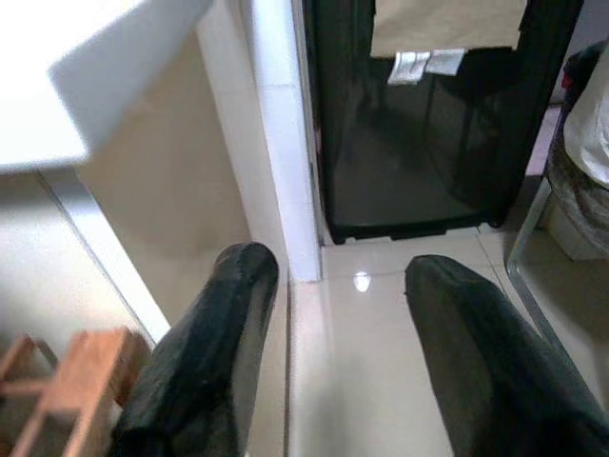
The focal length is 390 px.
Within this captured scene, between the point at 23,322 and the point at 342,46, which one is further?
the point at 342,46

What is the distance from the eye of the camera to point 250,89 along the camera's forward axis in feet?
2.354

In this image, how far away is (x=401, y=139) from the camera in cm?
102.3

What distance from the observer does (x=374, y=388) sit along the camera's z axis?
892mm

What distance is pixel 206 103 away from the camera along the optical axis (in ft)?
1.457

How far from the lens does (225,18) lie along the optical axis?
54.0 cm

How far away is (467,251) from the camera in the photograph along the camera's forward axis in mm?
1125

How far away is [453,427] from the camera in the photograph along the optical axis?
75 mm

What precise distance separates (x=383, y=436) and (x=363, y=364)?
0.161 meters

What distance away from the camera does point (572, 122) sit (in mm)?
656

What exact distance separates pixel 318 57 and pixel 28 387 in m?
0.803

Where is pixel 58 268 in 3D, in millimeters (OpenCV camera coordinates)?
(-168, 27, 259)

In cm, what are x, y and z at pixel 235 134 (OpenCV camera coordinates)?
(-10.6, -13.8, 57.1)

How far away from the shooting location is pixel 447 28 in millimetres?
819

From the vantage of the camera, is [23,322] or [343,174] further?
[343,174]

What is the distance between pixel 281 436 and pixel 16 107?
2.751ft

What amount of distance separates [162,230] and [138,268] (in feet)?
0.132

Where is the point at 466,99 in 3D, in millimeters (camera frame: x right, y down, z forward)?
(388, -315, 942)

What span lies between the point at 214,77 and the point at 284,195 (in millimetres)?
487

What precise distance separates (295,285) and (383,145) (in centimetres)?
45.5
